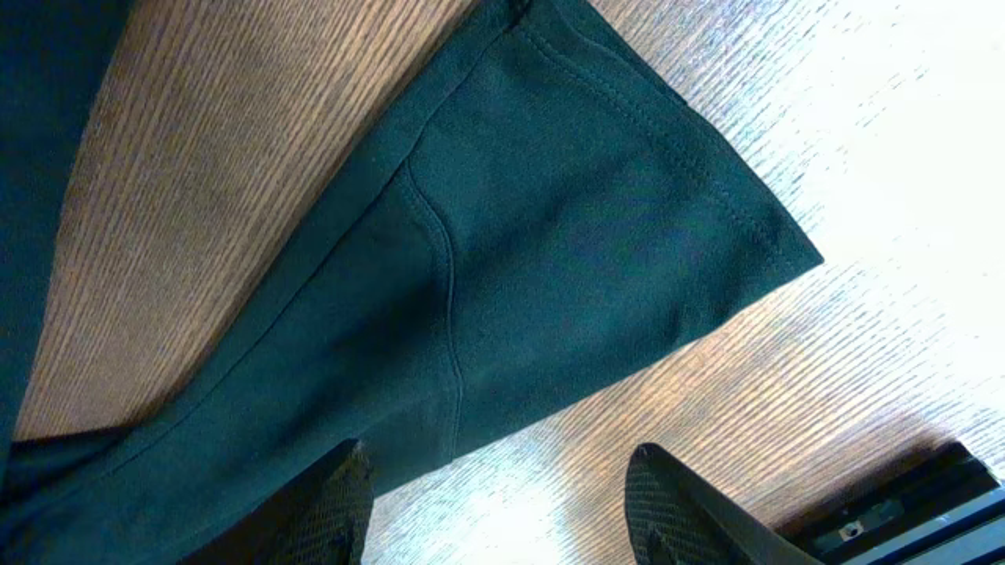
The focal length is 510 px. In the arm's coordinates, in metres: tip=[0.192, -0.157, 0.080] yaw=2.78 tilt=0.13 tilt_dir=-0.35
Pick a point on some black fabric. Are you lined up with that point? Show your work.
Black fabric: pixel (542, 233)
Going straight down, the gripper lands at: (533, 273)
Error right in the picture ~ 0.002 m
Error up in the picture ~ 0.015 m
Picture right, in the arm's axes = (cos(yaw), sin(yaw)) = (cos(2.78), sin(2.78)) = (-0.935, 0.354)
Picture up, in the arm's axes = (-sin(yaw), cos(yaw)) = (-0.354, -0.935)
Move = error right * picture right + error up * picture up = 0.002 * (-0.935, 0.354) + 0.015 * (-0.354, -0.935) = (-0.007, -0.013) m
New position = tip + move = (0.192, -0.157) + (-0.007, -0.013) = (0.185, -0.170) m
Length of the move = sqrt((-0.007)**2 + (-0.013)**2) = 0.015 m
Lined up (within 0.02 m)? 0.015 < 0.02, so yes
